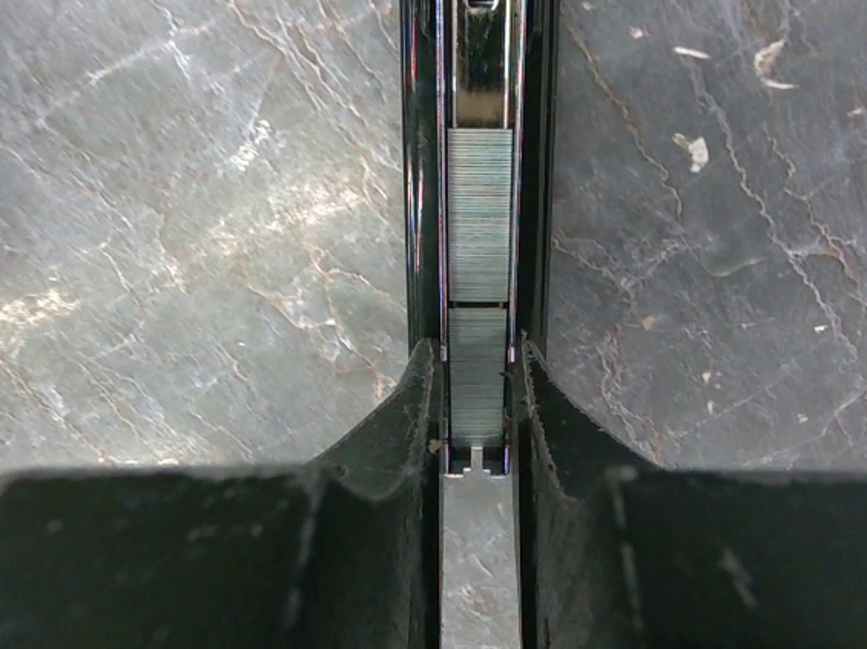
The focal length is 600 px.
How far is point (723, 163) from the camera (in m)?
0.144
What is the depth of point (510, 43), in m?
0.108
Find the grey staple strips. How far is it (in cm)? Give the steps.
Position in the image: (479, 227)
Opposite edges: (481, 129), (481, 301)
Size in pixels = 301 - 129 = 172 px
Actual size ≈ 3.6 cm
Distance from the camera = focal length · actual size / size in pixels = 600 · 3.6 / 172 = 12.6 cm
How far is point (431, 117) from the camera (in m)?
0.115
